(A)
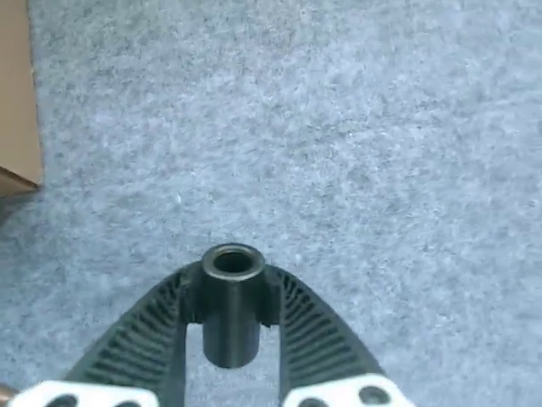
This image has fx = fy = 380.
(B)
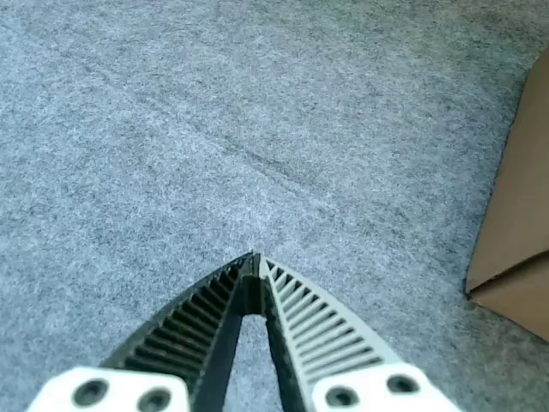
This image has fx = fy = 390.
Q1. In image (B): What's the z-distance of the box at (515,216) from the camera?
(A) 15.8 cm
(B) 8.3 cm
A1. (A) 15.8 cm

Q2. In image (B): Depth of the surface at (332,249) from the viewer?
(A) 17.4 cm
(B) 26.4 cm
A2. (A) 17.4 cm

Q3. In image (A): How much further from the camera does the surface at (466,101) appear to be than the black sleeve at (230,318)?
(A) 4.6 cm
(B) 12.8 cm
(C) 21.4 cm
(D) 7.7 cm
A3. (D) 7.7 cm

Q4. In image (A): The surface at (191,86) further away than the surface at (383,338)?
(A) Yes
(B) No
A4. (A) Yes

